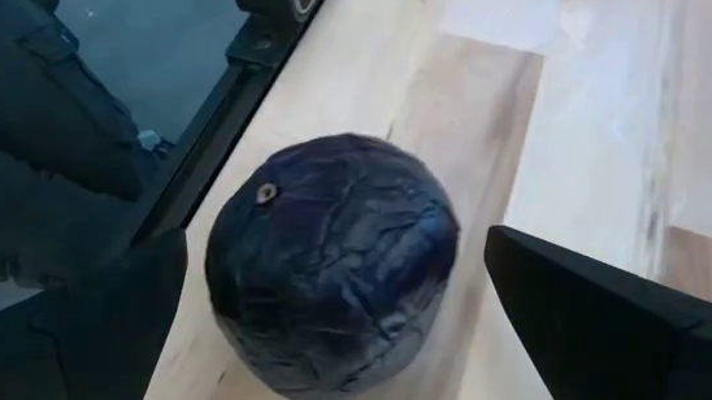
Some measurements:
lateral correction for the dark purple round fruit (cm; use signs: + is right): -0.5
